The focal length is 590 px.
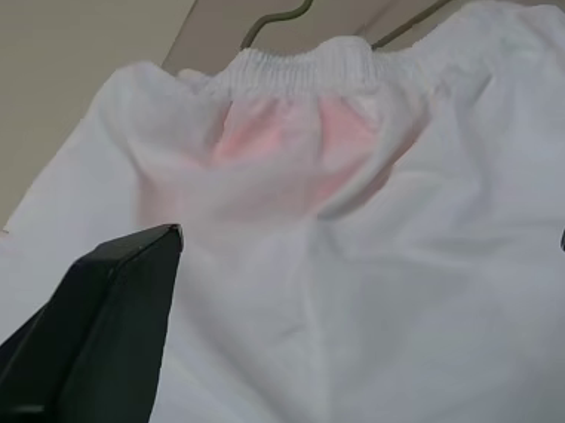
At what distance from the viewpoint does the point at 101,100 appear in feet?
1.282

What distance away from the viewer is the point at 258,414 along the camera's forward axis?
0.784 feet

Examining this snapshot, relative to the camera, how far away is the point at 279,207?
30.3 centimetres

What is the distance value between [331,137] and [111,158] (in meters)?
0.143

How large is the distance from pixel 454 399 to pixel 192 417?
0.356 ft

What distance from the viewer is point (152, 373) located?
8.8 cm

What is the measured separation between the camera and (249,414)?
240 millimetres

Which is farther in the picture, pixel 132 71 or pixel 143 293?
pixel 132 71

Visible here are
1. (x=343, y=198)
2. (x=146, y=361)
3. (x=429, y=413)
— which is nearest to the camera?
(x=146, y=361)

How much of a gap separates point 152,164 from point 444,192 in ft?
0.575

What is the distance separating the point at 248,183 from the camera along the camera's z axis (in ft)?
1.053

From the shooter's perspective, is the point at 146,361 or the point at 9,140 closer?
the point at 146,361

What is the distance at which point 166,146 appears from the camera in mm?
359

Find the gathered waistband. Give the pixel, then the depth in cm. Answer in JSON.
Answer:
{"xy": [301, 61], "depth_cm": 36.4}

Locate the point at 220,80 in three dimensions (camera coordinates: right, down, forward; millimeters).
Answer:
(-39, -82, 371)

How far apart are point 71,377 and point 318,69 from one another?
0.315 m

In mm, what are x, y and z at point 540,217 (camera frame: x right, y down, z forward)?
(114, 3, 253)

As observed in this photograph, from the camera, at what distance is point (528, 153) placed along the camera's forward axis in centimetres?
27.3
